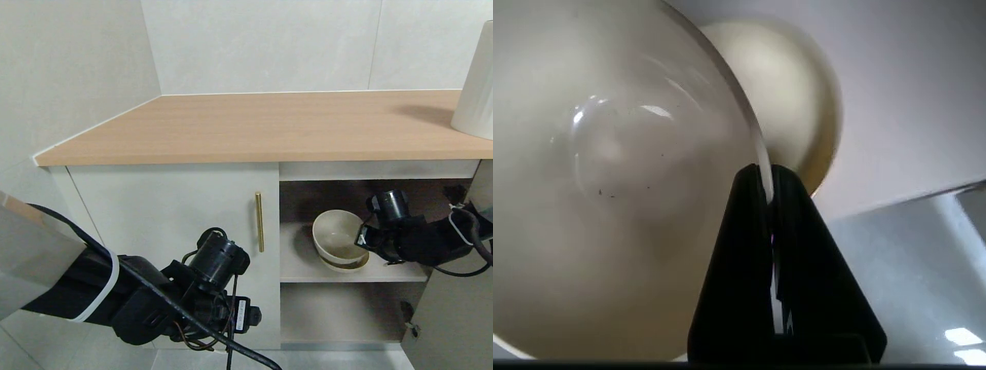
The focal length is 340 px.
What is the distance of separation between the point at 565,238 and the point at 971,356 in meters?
0.618

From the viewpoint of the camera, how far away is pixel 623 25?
137mm

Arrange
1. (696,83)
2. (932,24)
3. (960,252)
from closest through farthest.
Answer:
1. (696,83)
2. (932,24)
3. (960,252)

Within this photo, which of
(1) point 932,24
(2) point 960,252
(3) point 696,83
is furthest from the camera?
(2) point 960,252

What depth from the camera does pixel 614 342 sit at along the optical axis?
0.154 metres

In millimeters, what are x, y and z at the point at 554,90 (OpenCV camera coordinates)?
(-87, -45, 159)

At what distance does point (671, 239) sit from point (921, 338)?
542mm

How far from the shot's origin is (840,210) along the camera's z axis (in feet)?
0.734

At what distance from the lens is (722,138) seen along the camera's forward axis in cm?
15.2

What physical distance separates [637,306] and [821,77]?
0.186 meters

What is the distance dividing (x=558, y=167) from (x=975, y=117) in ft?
0.791

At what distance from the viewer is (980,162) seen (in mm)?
199

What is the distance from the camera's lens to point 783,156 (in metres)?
0.243

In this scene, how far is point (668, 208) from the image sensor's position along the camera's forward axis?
0.570 ft

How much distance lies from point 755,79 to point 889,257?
438 mm

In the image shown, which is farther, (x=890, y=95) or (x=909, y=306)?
(x=909, y=306)

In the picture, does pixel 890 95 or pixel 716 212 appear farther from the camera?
pixel 890 95

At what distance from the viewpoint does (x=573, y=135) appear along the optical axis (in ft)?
0.570

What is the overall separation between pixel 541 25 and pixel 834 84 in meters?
0.174

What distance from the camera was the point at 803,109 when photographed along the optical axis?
0.238m

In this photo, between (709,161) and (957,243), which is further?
(957,243)

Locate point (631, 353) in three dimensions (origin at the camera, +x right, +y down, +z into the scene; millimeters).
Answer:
(-47, 74, 147)

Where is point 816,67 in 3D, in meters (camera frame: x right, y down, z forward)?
(0.054, -0.083, 0.237)
